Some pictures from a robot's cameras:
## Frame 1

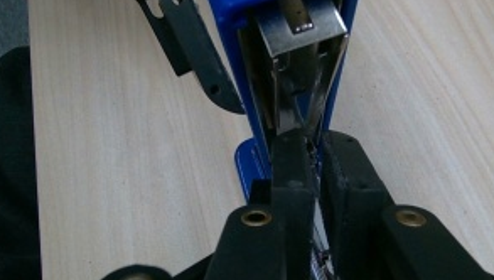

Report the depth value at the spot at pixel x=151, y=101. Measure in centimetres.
Roughly 21.0 cm.

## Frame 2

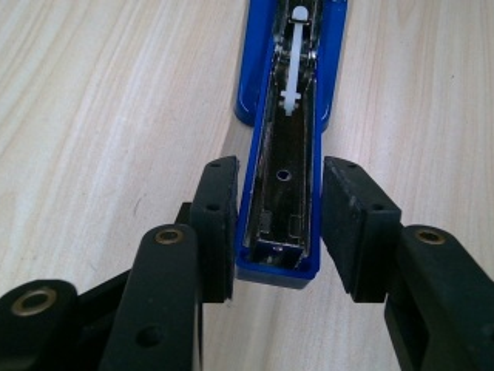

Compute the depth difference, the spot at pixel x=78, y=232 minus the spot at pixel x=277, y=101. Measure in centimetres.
Approximately 4.1 cm.

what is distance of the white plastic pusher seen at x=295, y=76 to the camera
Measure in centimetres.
11.7 cm.

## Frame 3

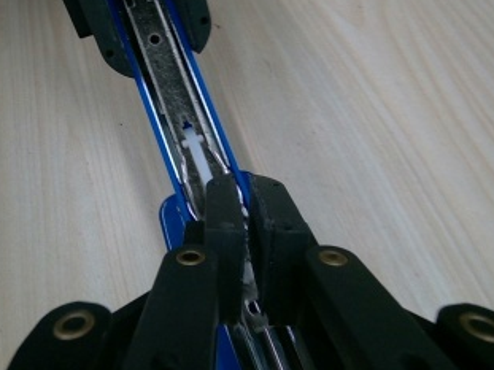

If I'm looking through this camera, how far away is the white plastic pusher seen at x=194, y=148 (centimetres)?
Roughly 11.2 cm from the viewpoint.

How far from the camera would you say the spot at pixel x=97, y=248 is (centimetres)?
Somewhere near 15.2 cm.

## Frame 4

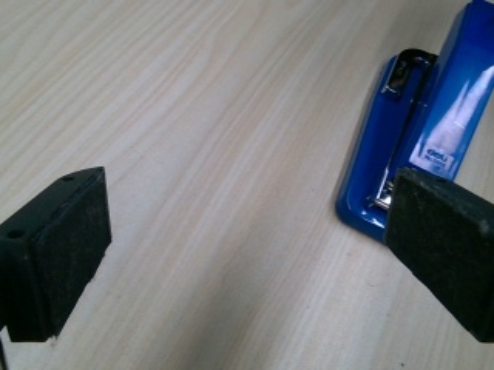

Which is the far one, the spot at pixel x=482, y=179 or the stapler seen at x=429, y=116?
The spot at pixel x=482, y=179 is more distant.

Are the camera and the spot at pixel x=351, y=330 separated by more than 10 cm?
yes

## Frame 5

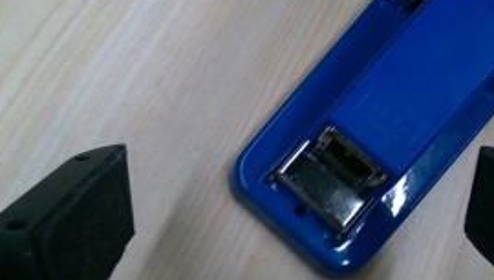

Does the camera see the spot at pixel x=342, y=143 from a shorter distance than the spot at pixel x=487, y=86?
yes

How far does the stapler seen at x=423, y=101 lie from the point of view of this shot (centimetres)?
Looks like 10.2 cm.

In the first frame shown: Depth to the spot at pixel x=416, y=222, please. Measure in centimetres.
6.7 cm from the camera.

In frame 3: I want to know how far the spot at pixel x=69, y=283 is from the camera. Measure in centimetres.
Depth: 14.6 cm.

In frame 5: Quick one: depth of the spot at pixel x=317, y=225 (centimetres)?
The spot at pixel x=317, y=225 sits about 11.3 cm away.

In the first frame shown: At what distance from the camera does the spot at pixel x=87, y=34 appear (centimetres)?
Looks like 23.3 cm.

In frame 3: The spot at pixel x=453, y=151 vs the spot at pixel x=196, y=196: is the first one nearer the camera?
no

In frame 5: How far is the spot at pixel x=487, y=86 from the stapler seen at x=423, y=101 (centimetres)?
5.0 cm

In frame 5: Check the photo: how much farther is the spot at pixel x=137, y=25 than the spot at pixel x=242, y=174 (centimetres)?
Close to 2.3 cm.

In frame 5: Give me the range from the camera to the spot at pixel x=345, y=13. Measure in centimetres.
14.7 cm.

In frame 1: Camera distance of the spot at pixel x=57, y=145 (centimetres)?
Approximately 20.6 cm.

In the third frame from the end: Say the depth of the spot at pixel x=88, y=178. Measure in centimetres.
The camera is 16.3 cm from the spot at pixel x=88, y=178.

